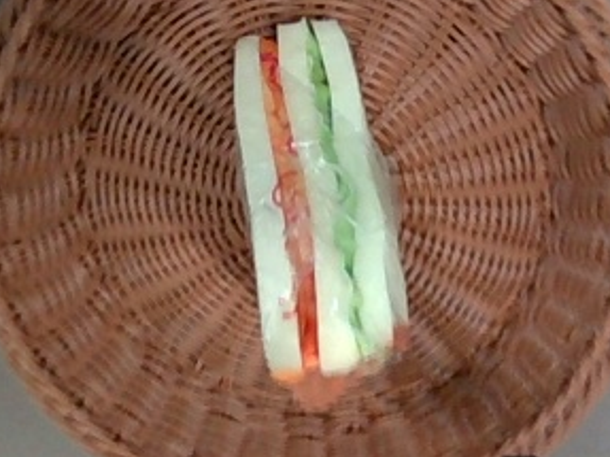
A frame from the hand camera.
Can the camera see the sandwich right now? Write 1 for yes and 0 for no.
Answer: 1
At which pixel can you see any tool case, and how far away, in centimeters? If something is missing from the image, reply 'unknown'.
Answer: unknown
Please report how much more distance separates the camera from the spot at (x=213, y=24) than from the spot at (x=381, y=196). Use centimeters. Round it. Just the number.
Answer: 5
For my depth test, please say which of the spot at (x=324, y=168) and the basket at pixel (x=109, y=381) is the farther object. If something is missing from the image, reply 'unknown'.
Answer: basket at pixel (x=109, y=381)
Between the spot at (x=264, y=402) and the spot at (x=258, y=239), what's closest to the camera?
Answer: spot at (x=258, y=239)
